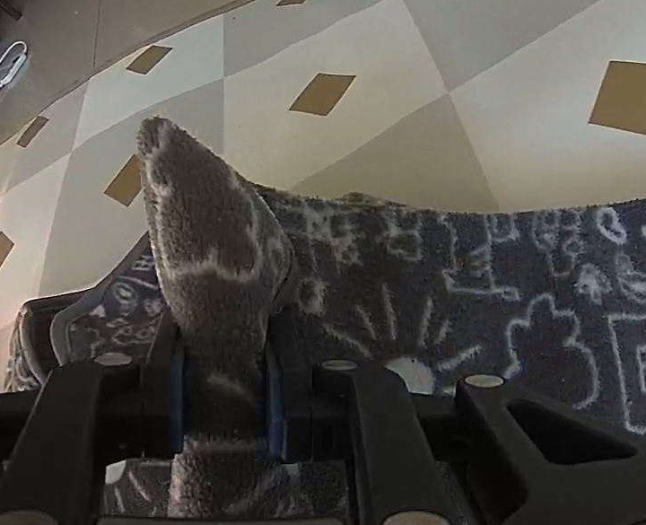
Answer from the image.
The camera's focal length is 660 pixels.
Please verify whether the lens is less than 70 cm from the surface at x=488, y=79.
Yes.
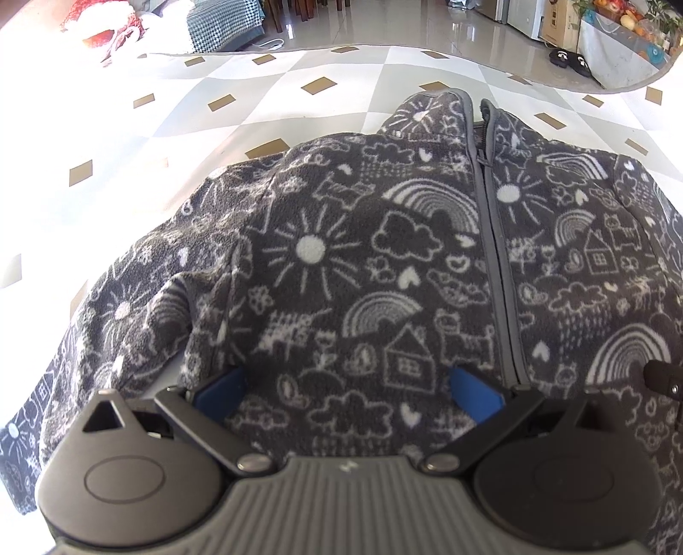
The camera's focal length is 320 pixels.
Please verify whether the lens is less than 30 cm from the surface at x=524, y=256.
Yes.
